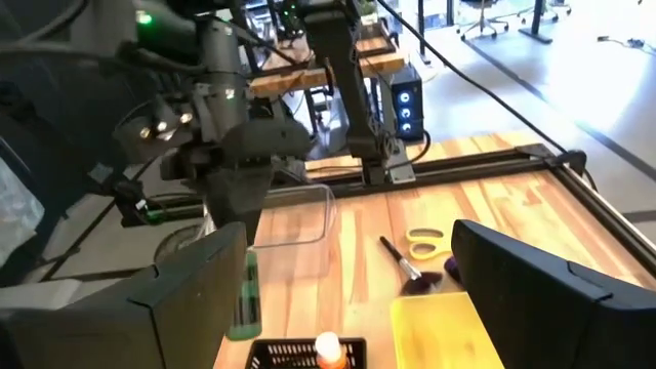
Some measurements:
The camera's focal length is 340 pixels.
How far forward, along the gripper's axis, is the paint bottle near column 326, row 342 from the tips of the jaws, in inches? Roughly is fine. 8in
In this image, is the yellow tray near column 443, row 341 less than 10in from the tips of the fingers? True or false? False
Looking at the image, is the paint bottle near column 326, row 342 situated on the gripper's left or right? Left
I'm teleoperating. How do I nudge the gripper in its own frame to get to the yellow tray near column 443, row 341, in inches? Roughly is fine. Right 6in, down 12in and forward 10in
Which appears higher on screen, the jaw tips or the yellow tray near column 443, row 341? The jaw tips
